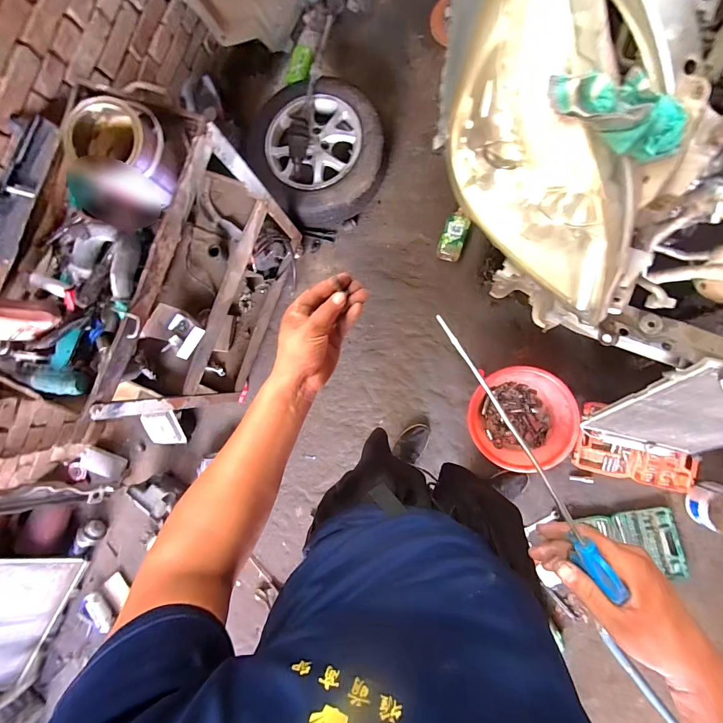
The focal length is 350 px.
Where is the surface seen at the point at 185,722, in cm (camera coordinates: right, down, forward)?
(-9.1, 18.7, 18.4)

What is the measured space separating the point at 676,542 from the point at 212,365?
6.106ft

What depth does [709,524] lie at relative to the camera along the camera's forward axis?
1.192 metres

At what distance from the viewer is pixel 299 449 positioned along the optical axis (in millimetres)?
1478

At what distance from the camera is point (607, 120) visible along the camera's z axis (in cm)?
39.7

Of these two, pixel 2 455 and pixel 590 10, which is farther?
pixel 2 455

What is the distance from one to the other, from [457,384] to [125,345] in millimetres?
1136

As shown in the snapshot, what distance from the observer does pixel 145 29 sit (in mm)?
1233

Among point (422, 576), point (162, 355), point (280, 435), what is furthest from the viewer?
point (162, 355)

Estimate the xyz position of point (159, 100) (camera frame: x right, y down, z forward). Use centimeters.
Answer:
(-47.4, -61.3, 83.2)

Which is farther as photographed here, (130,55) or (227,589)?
(130,55)

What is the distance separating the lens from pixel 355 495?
0.596 m

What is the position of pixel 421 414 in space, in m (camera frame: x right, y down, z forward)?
(0.249, 0.218, 1.462)

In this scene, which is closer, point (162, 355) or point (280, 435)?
point (280, 435)

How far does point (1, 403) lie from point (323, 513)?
4.291 ft

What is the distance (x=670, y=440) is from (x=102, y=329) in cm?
169.4

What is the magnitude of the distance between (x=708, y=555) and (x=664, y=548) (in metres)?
0.159

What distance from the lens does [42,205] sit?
0.870m

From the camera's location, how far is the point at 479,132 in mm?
531

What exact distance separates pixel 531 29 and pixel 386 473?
0.695 metres

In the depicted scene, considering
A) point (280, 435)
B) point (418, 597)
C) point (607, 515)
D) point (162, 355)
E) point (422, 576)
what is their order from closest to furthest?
point (418, 597) → point (422, 576) → point (280, 435) → point (162, 355) → point (607, 515)

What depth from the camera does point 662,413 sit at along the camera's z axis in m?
1.019

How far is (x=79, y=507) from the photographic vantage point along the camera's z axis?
62.85 inches
